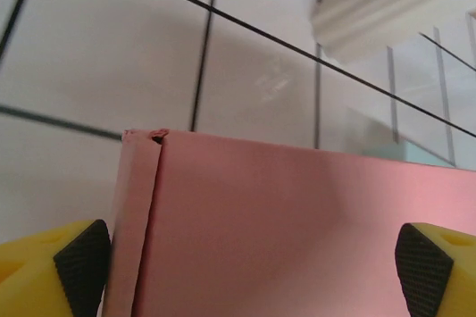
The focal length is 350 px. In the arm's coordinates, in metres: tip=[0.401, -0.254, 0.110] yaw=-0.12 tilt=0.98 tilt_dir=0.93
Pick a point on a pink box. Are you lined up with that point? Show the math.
Pink box: at (236, 230)
Going straight down, the gripper lands at: (254, 238)
Error right in the image: about -0.006 m
Error up in the image: about 0.002 m
Image right, in the arm's axes = (cos(yaw), sin(yaw)) = (cos(-0.12), sin(-0.12)) = (0.993, -0.120)
Image up, in the arm's axes = (-sin(yaw), cos(yaw)) = (0.120, 0.993)
Move = error right * image right + error up * image up = -0.006 * (0.993, -0.120) + 0.002 * (0.120, 0.993) = (-0.006, 0.003) m
New position = tip + move = (0.401, -0.254) + (-0.006, 0.003) = (0.395, -0.251) m
Distance to move = sqrt((-0.006)^2 + 0.003^2) = 0.007 m
Lined up (within 0.02 m)? 0.007 < 0.02, so yes
